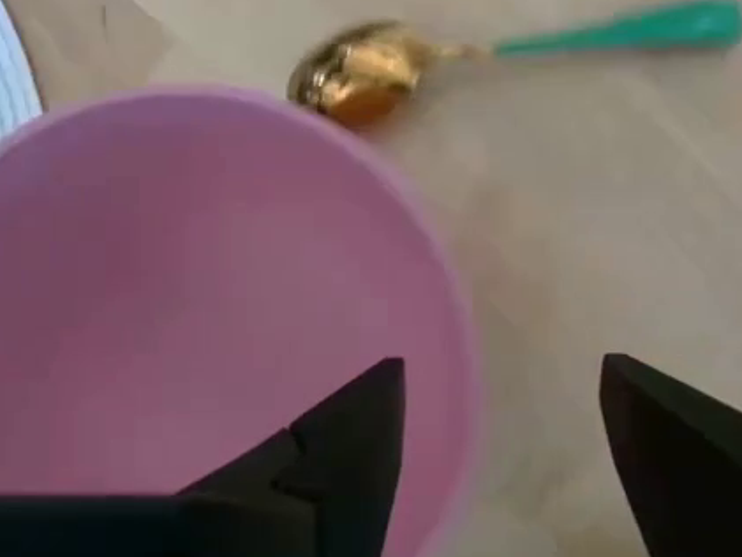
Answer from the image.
What's the spacing between the jaw tips and the bowl located at (x=175, y=265) in metres? Use a full sentence. -> The straight-line distance between the gripper tips and the bowl located at (x=175, y=265) is 0.121m.
What's the spacing between the jaw tips and the spoon located at (x=356, y=76) in metres? Use a full sentence. -> The straight-line distance between the gripper tips and the spoon located at (x=356, y=76) is 0.128m.
